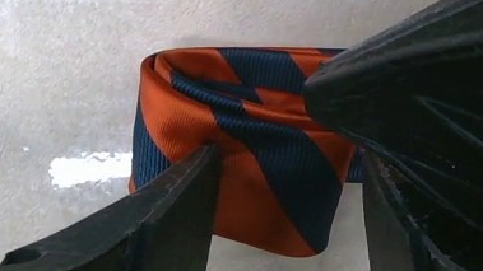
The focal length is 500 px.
The axial distance from the jaws to the orange-red navy-striped fabric necktie located at [230, 98] is 0.5 inches.
The orange-red navy-striped fabric necktie located at [230, 98] lies to the gripper's left.
